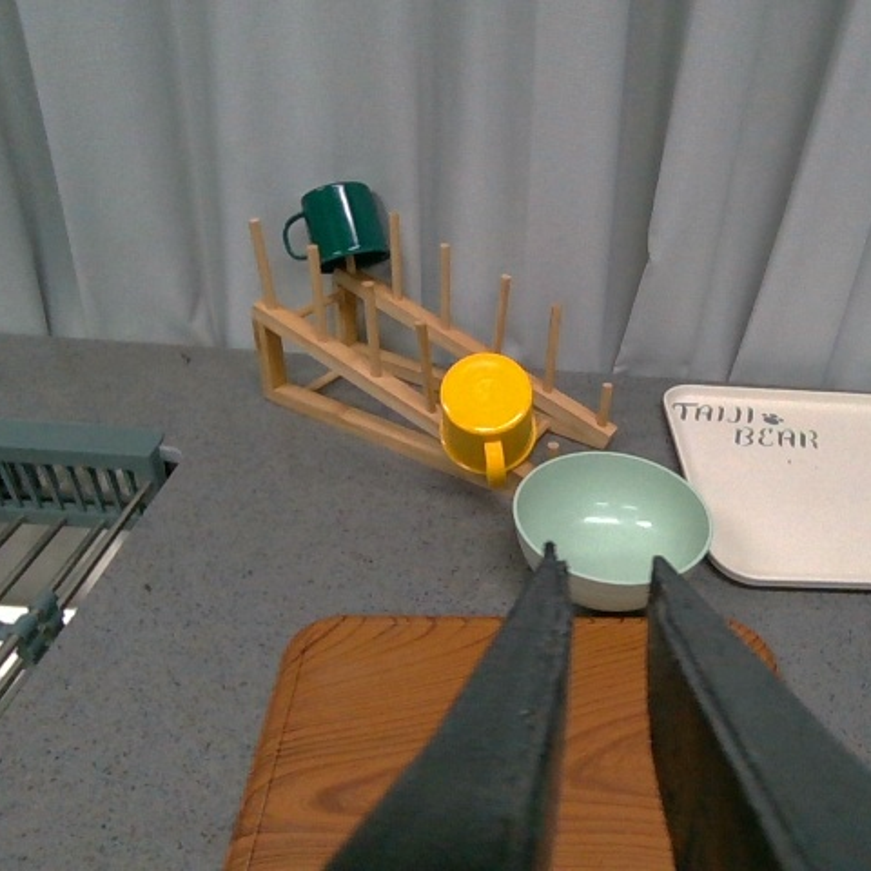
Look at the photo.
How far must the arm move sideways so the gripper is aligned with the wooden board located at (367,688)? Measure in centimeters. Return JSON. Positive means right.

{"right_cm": -10.4}

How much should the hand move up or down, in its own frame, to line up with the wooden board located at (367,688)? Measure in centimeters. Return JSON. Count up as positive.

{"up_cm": -26.5}

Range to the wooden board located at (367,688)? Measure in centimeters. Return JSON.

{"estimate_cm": 42.1}

